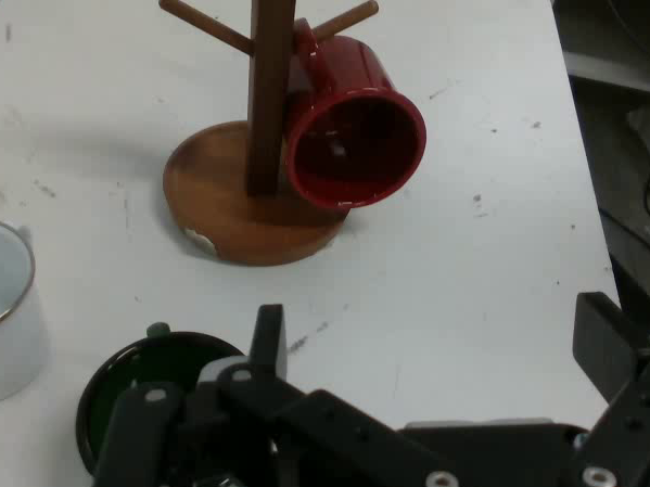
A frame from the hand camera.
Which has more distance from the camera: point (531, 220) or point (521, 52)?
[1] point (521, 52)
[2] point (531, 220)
[1]
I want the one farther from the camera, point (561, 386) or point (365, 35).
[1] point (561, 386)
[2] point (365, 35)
[2]
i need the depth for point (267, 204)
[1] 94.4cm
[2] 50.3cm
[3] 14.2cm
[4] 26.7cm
[2]
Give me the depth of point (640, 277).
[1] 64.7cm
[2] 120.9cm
[2]
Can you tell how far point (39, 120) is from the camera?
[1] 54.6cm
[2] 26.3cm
[1]
